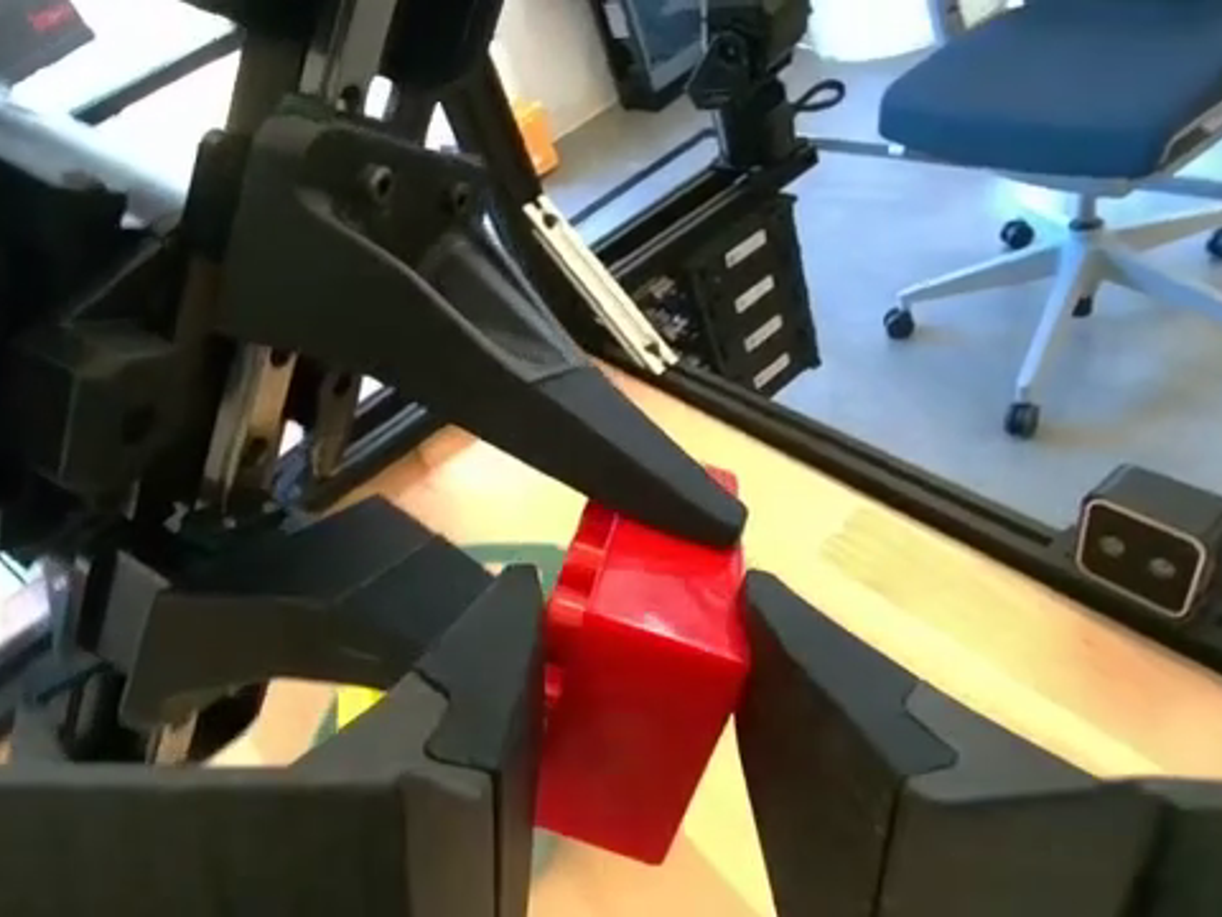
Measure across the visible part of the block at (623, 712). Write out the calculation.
True size ~ 4.1 cm
Edges: (580, 842), (681, 540)
Apparent size = sqrt((681 - 580)**2 + (842 - 540)**2) = 318 px
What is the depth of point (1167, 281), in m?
1.471
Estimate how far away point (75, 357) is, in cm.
10.7
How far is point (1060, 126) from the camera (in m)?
1.177
